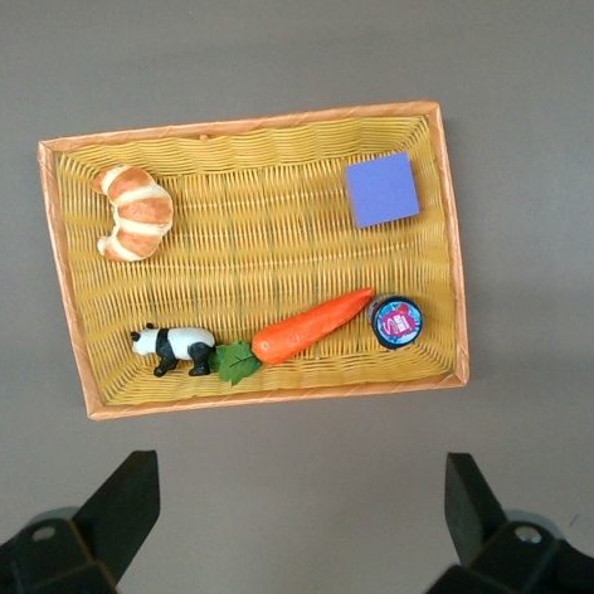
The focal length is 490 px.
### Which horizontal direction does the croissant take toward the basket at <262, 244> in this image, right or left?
right

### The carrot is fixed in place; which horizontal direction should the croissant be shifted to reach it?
right

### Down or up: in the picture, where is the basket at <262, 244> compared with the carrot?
up

